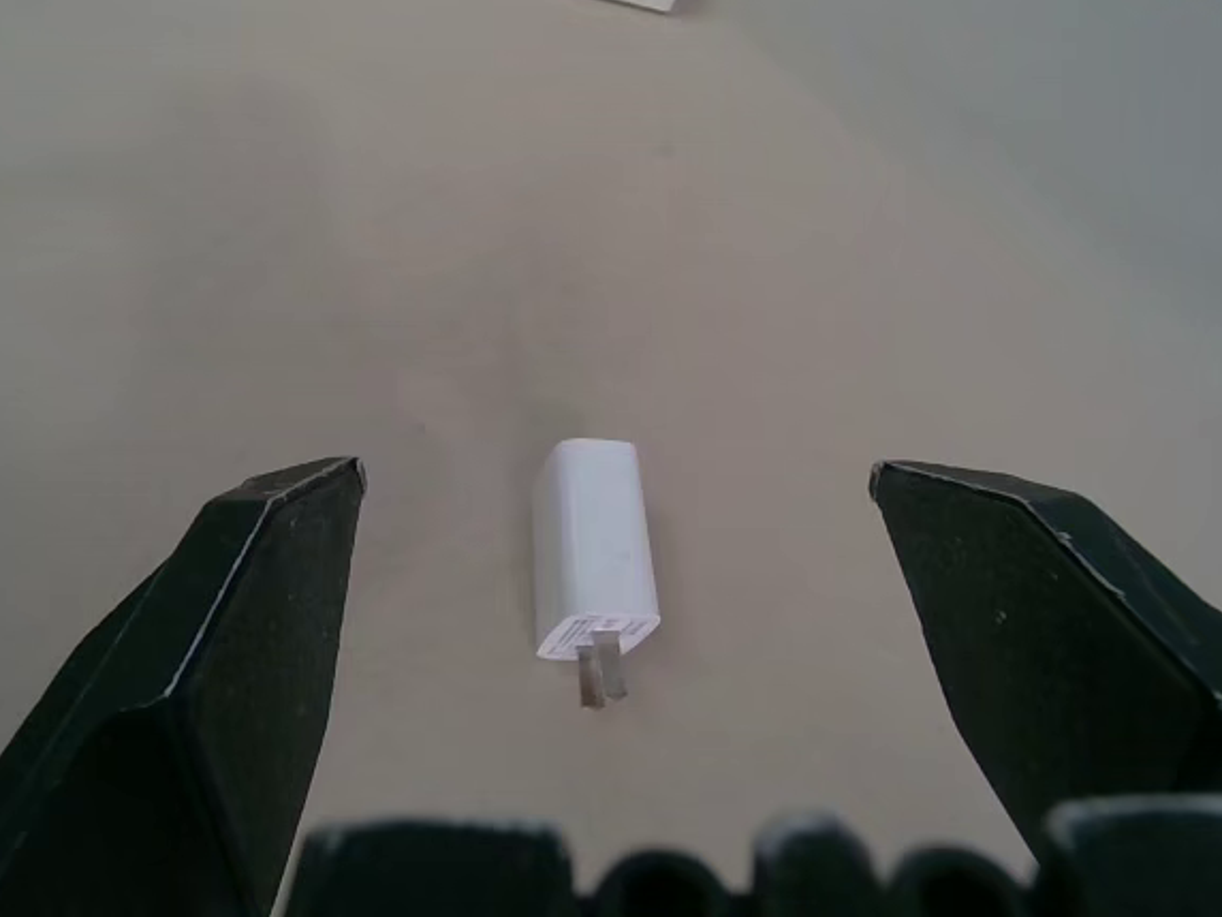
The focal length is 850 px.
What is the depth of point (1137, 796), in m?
0.061
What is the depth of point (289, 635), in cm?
7.6
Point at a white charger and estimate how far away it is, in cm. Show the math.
Pixel: (592, 552)
Opposite edges: (581, 438), (605, 700)
Apparent span = √((605 − 581)² + (700 − 438)²) = 263 px
Actual span ≈ 6.2 cm
Distance = focal length × actual span ÷ apparent span = 850 × 6.2 ÷ 263 = 20.0 cm
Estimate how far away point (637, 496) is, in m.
0.204
